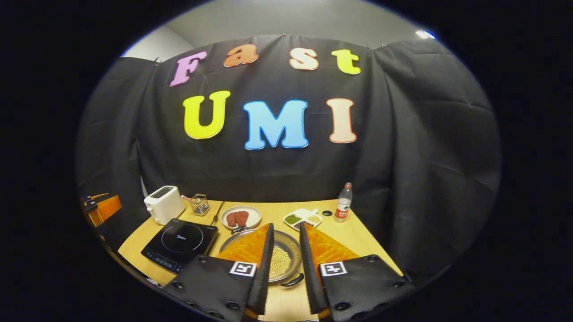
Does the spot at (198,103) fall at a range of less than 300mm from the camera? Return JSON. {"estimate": false}
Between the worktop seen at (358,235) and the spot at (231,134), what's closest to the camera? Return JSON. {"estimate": "worktop seen at (358,235)"}
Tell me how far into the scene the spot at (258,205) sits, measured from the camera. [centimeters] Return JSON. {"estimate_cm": 79.0}
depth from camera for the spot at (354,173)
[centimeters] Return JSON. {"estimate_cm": 84.6}
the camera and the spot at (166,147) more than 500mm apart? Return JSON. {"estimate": true}
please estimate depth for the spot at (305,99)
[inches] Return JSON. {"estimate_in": 28.9}
